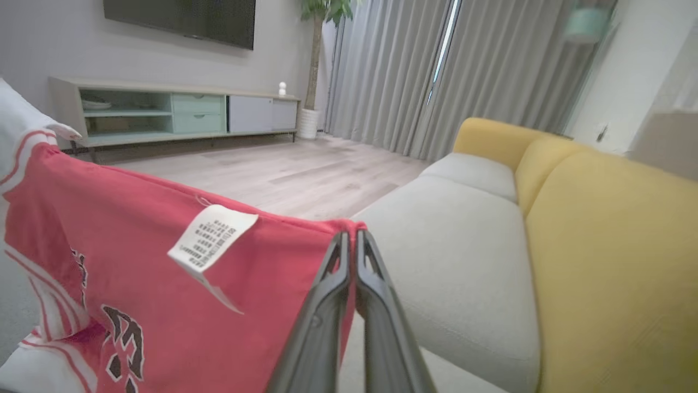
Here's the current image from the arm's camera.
farther from viewpoint the low cabinet at [174, 112] vs the yellow-backed sofa at [611, 230]: low cabinet
farther from viewpoint the spot at pixel [78, 374] vs the spot at pixel [378, 194]: spot at pixel [378, 194]
farther from viewpoint the spot at pixel [304, 51] vs the spot at pixel [198, 162]: spot at pixel [304, 51]
farther from viewpoint the spot at pixel [136, 132] vs the spot at pixel [465, 54]: spot at pixel [465, 54]
Euclidean distance the yellow-backed sofa at [611, 230] to the low cabinet at [174, 112] (meters): 2.42
the spot at pixel [599, 102] to the spot at pixel [378, 194] straight line (meters): 1.77
camera-to-spot at pixel [599, 102] distance (meters): 1.91
